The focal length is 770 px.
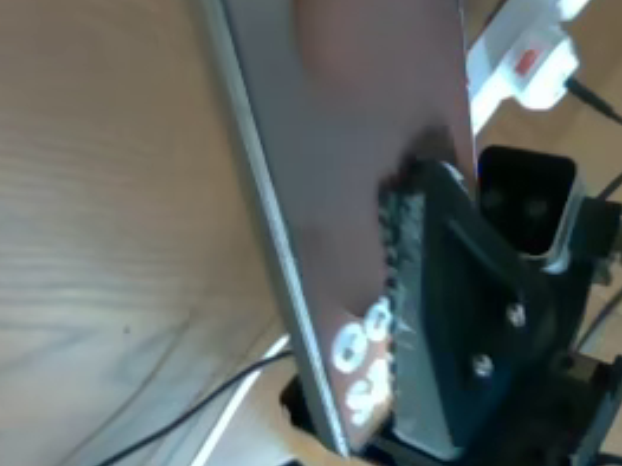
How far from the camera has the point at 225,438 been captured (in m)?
0.646

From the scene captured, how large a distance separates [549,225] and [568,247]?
1.0 centimetres

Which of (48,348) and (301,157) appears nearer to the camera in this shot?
(301,157)

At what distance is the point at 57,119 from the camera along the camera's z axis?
27.6 centimetres

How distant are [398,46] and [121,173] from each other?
173 millimetres

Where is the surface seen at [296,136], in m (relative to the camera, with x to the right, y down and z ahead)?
(-0.002, -0.019, 0.156)

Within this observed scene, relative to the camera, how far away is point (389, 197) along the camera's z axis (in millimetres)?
188

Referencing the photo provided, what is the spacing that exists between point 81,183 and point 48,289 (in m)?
0.056

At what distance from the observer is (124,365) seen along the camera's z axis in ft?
1.439

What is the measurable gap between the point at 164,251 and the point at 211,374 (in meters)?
0.188

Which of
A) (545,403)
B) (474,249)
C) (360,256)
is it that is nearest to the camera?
(360,256)

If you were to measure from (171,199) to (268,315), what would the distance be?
216mm

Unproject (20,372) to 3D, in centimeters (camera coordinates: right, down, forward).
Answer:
(-12.5, 6.2, 36.8)

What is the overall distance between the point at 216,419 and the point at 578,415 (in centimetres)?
42.9

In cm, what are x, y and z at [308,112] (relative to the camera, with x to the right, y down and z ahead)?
(0.0, -2.4, 15.7)

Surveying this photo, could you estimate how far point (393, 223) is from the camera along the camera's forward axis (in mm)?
190

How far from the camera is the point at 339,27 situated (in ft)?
0.517

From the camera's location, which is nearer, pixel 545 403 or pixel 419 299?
pixel 419 299

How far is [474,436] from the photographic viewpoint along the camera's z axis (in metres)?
0.211

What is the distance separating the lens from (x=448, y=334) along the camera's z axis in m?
0.201

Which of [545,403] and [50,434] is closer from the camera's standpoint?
[545,403]

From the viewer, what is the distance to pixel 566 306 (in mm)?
263

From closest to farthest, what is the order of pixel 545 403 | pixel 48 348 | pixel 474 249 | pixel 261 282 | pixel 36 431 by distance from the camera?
pixel 474 249 → pixel 545 403 → pixel 48 348 → pixel 36 431 → pixel 261 282
